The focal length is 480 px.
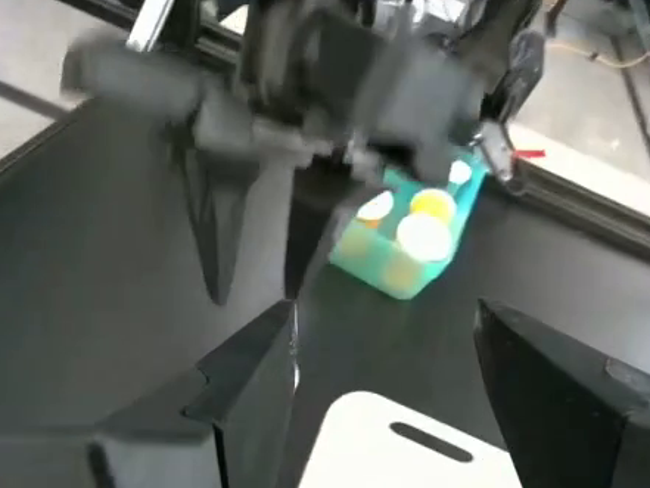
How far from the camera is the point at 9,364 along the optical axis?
12.53 inches

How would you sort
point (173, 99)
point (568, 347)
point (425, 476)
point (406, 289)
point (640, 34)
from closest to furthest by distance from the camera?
1. point (568, 347)
2. point (173, 99)
3. point (425, 476)
4. point (406, 289)
5. point (640, 34)

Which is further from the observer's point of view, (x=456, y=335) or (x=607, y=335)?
(x=607, y=335)

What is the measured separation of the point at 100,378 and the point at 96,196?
16.9cm

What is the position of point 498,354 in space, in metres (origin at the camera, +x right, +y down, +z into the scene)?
(0.034, 0.022, 0.092)

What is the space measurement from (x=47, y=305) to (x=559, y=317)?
45.4 cm

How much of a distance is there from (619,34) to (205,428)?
4.790m

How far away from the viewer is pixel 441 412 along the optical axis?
0.375 metres

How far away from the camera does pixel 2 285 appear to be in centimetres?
35.2

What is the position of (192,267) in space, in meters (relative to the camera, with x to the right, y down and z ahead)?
(-0.108, 0.019, 0.402)

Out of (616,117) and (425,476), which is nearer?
(425,476)

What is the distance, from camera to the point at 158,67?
0.164m

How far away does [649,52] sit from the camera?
3649 mm

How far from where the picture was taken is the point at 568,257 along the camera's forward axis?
544 mm

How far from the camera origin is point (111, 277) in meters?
0.377

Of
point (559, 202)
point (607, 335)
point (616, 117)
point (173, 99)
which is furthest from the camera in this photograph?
point (616, 117)

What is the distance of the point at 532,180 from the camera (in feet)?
1.989

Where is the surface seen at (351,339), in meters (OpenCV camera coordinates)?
(0.022, 0.079, 0.397)

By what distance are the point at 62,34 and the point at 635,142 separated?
302.1 cm

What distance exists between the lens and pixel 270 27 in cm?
18.6

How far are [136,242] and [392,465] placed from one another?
0.264 m

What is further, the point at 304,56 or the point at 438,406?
the point at 438,406

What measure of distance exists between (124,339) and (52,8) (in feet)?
1.522
